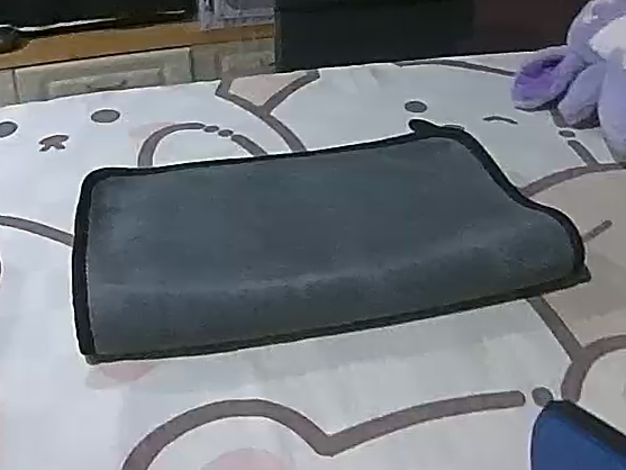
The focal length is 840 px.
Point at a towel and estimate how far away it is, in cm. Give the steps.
Pixel: (316, 240)
Opposite edges: (72, 274), (543, 204)
Span in pixels = √((543 − 72)² + (274 − 204)²) = 476 px
Physical span ≈ 30.3 cm
Depth = focal length × physical span ÷ span in pixels = 840 × 30.3 ÷ 476 = 53.5 cm
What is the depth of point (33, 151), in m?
0.65
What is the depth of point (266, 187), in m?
0.58
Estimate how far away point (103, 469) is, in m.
0.38
